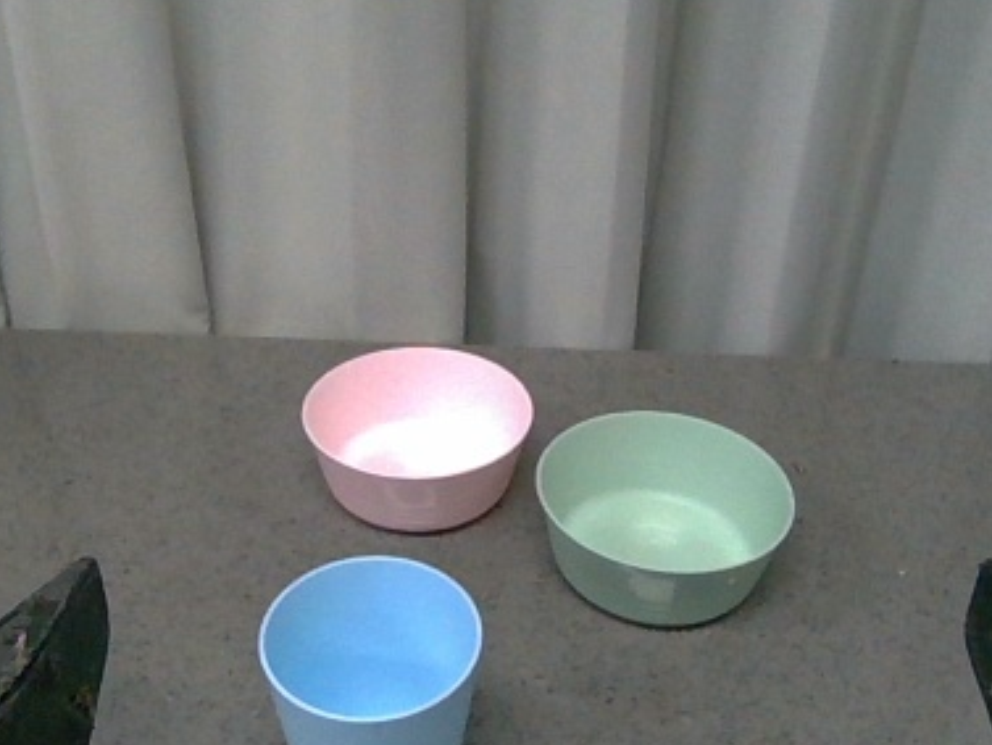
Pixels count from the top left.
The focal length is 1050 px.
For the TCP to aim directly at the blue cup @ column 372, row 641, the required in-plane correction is 1 inch to the left and 9 inches down.
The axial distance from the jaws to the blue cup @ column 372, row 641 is 9 inches.
